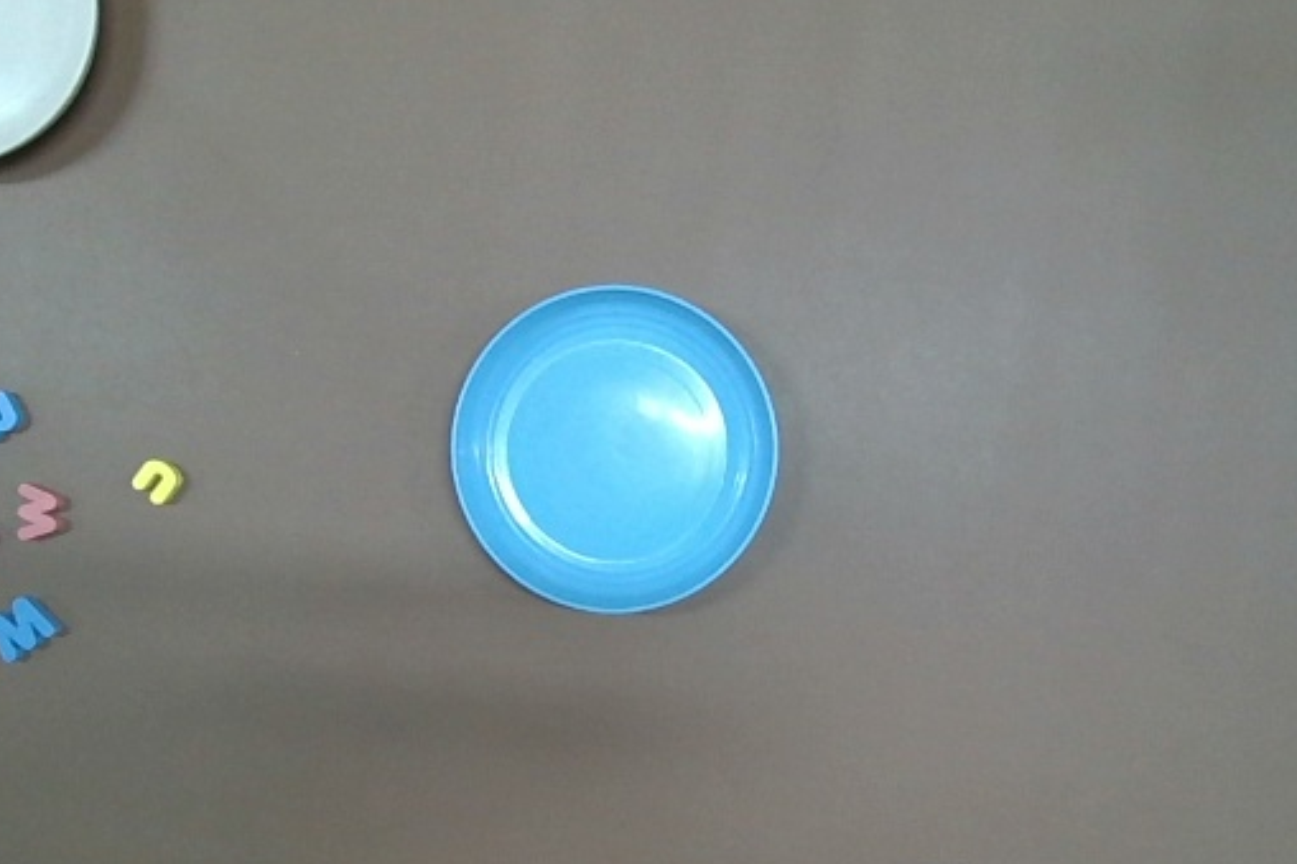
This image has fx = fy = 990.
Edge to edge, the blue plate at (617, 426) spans 0.20m.
